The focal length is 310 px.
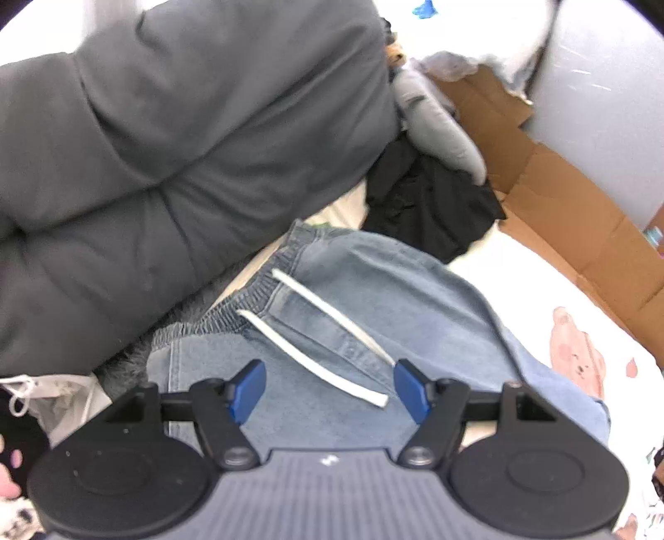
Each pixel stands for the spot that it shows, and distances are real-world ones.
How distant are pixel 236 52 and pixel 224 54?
0.055 ft

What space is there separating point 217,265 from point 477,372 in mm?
406

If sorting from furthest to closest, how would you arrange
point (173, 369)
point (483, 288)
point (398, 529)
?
point (483, 288), point (173, 369), point (398, 529)

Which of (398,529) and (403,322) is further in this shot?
(403,322)

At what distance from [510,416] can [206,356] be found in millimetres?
341

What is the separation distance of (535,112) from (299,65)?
0.584 metres

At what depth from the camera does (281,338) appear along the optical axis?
380 millimetres

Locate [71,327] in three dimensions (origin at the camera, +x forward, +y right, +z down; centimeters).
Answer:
(24.5, -28.6, 3.9)

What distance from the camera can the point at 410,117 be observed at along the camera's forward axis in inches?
18.68

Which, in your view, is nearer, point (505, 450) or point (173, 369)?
point (505, 450)

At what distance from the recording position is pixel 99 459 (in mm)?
47

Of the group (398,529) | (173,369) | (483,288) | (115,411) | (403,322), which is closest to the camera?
(398,529)

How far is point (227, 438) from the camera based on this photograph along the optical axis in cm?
6.5

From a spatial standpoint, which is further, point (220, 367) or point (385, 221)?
point (385, 221)

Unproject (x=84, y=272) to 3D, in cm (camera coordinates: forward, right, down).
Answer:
(24.7, -26.2, -2.1)

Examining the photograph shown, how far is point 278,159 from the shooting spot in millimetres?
388

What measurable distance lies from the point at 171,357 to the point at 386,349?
10.77 inches

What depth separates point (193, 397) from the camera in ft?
0.285

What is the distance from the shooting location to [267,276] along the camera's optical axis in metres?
0.423

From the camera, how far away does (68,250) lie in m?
0.231

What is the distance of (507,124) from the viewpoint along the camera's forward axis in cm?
55.6

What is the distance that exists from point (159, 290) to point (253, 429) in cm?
20.4

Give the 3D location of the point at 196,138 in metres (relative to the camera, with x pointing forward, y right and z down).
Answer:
(0.288, -0.151, -0.173)
